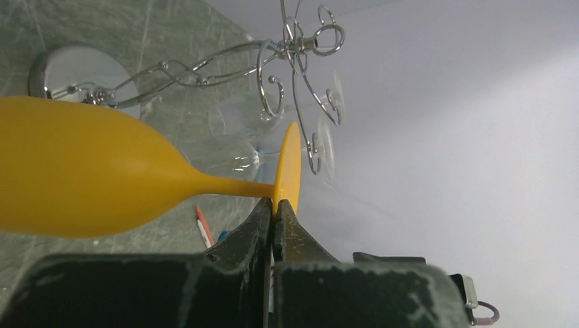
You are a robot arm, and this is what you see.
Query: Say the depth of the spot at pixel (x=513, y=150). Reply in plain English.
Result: Measured from the camera, the spot at pixel (x=513, y=150) is 662 mm away.
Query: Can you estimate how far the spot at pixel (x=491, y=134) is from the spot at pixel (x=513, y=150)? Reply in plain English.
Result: The spot at pixel (x=491, y=134) lies at a distance from the spot at pixel (x=513, y=150) of about 58 mm.
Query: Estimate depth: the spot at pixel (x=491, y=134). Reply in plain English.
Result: The spot at pixel (x=491, y=134) lies at roughly 677 mm from the camera.
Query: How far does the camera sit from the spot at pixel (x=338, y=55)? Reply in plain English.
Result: The camera sees the spot at pixel (x=338, y=55) at a depth of 807 mm.
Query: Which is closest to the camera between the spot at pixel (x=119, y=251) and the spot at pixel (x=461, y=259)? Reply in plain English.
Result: From the camera's viewpoint, the closer of the spot at pixel (x=119, y=251) and the spot at pixel (x=461, y=259) is the spot at pixel (x=119, y=251).
